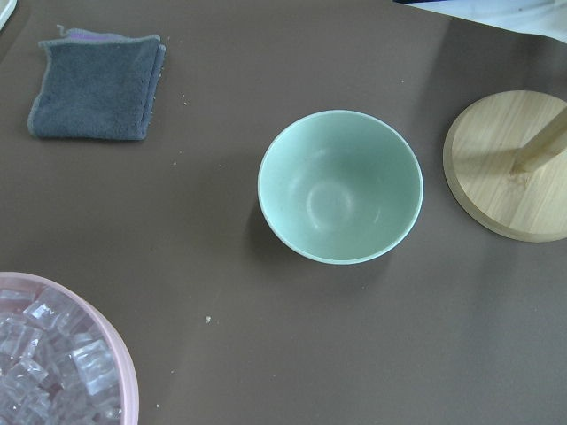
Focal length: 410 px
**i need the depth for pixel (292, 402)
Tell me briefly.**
Roughly 13.5 inches from the viewpoint.

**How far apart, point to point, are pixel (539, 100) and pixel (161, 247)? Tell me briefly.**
Somewhere around 15.4 inches.

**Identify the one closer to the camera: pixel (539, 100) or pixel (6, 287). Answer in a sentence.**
I'd say pixel (6, 287).

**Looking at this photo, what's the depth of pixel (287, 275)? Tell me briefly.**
Around 14.7 inches.

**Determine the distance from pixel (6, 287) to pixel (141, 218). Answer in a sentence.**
That's roughly 5.0 inches.

